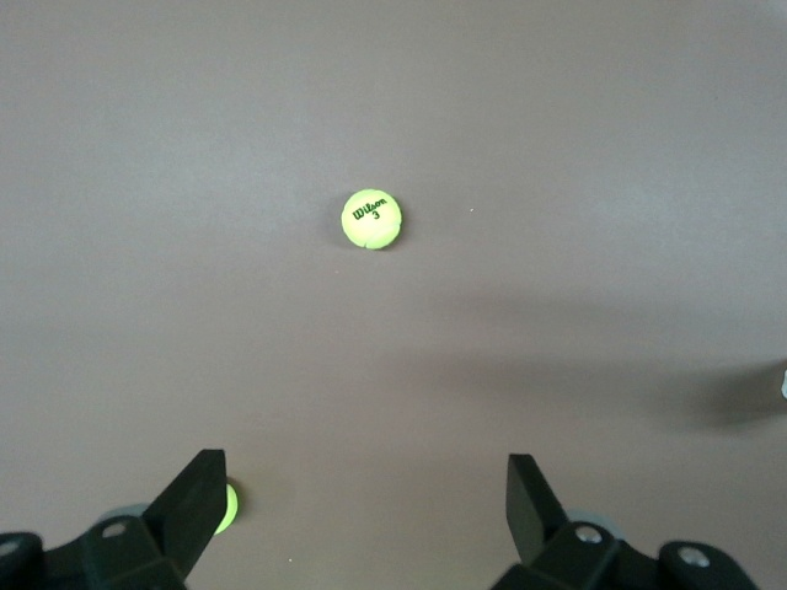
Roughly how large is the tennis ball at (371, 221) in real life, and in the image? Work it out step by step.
Physical size ~ 6.7 cm
Edges: (371, 189), (371, 250)
Apparent size = 250 - 189 = 61 px
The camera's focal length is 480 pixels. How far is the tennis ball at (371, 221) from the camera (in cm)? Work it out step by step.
Distance from the camera = focal length * physical size / apparent size = 480 * 6.7 / 61 = 52.7 cm
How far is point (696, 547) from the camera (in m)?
0.101
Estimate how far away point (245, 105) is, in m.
0.570
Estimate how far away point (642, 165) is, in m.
0.580
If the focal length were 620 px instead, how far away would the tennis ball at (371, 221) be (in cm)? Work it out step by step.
Distance from the camera = focal length * physical size / apparent size = 620 * 6.7 / 61 = 68.1 cm
